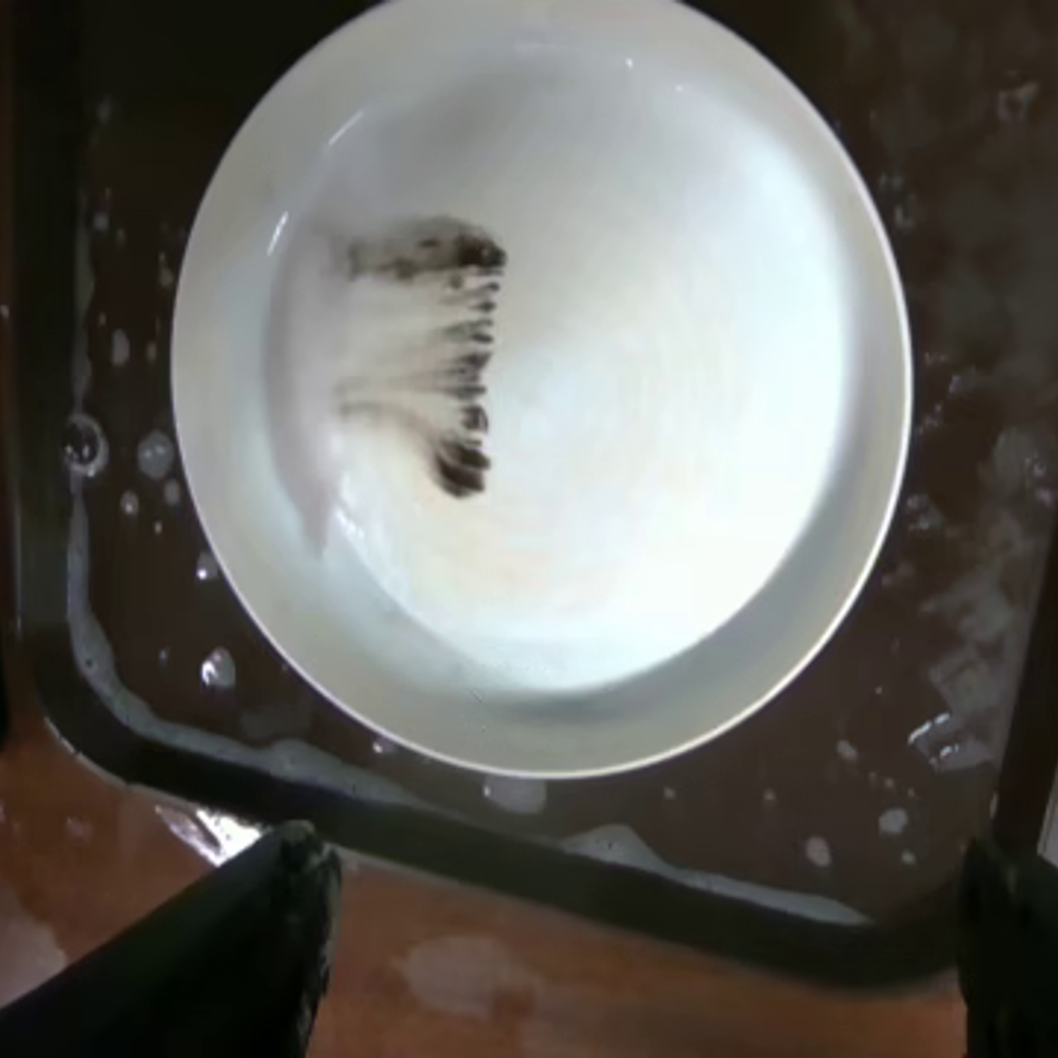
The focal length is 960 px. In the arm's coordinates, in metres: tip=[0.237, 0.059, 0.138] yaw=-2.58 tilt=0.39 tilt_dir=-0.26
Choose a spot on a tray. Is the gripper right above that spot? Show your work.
Tray: at (1030, 116)
Where the gripper would land: (801, 588)
Offset right in the picture ≈ 0.046 m
Offset up in the picture ≈ 0.107 m
Picture right, in the arm's axes = (cos(yaw), sin(yaw)) = (cos(-2.58), sin(-2.58)) = (-0.846, -0.533)
Picture up, in the arm's axes = (-sin(yaw), cos(yaw)) = (0.533, -0.846)
Move = offset right × picture right + offset up × picture up = 0.046 × (-0.846, -0.533) + 0.107 × (0.533, -0.846) = (0.018, -0.115) m
New position = tip + move = (0.237, 0.059) + (0.018, -0.115) = (0.255, -0.056) m
Distance to move = √(0.018² + (-0.115)²) = 0.116 m
Lined up (within 0.02 m)? 0.116 ≥ 0.02, so no
